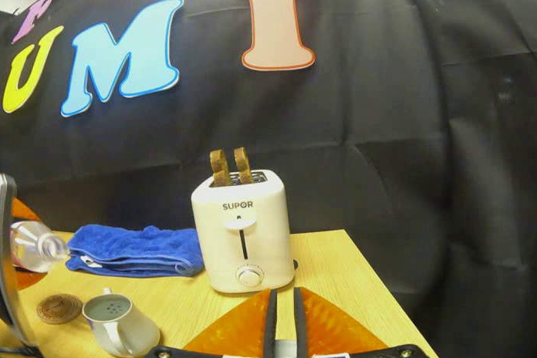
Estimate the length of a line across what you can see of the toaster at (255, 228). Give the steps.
True span ≈ 11.9 cm
Edges: (198, 239), (289, 223)
Span in pixels = √((289 - 198)² + (239 - 223)²) = 92 px
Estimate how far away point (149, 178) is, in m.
0.494
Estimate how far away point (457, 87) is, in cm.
35.1
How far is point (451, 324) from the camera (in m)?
0.352
